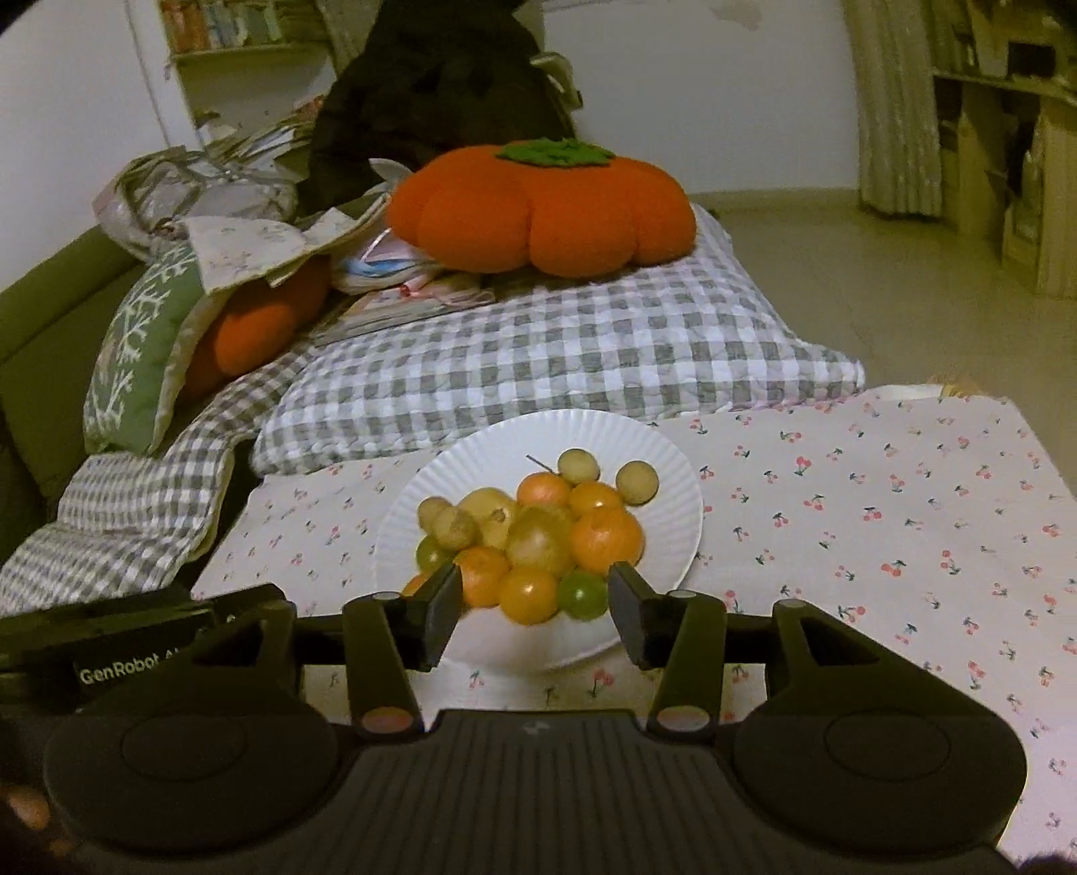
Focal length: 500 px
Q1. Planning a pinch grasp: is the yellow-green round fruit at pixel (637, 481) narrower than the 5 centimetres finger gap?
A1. Yes.

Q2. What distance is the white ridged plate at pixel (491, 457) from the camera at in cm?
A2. 37.6 centimetres.

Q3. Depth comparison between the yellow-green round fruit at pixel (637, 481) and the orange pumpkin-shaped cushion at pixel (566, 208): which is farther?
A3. The orange pumpkin-shaped cushion.

